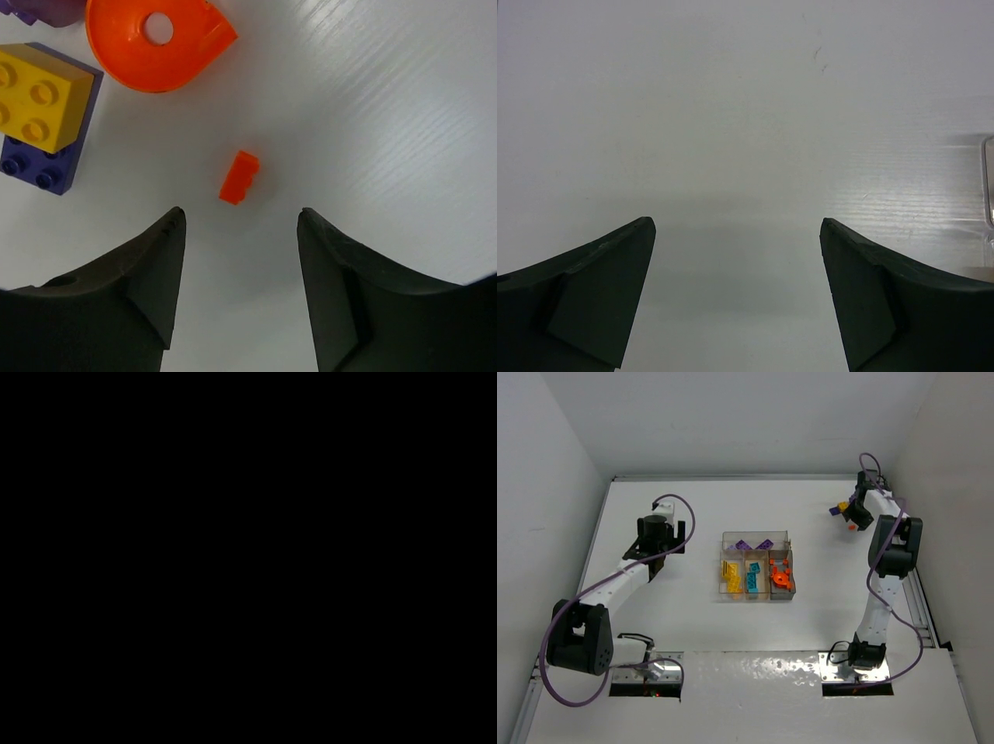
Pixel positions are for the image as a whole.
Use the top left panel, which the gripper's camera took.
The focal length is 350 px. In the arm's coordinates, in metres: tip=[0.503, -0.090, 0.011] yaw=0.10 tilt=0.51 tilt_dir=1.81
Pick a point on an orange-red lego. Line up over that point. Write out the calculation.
Orange-red lego: at (239, 177)
Spot straight below the gripper: (244, 197)
Offset right in the picture ≈ -0.002 m
Offset up in the picture ≈ 0.010 m
Picture right, in the arm's axes = (cos(yaw), sin(yaw)) = (cos(0.10), sin(0.10)) = (0.995, 0.100)
Picture up, in the arm's axes = (-sin(yaw), cos(yaw)) = (-0.100, 0.995)
Move = offset right * picture right + offset up * picture up = -0.002 * (0.995, 0.100) + 0.010 * (-0.100, 0.995) = (-0.003, 0.010) m
Goal = tip + move = (0.503, -0.090) + (-0.003, 0.010) = (0.500, -0.080) m
Distance to move = sqrt((-0.003)^2 + 0.010^2) = 0.010 m
Lined up to begin with (within 0.02 m)? 0.010 < 0.02, so yes
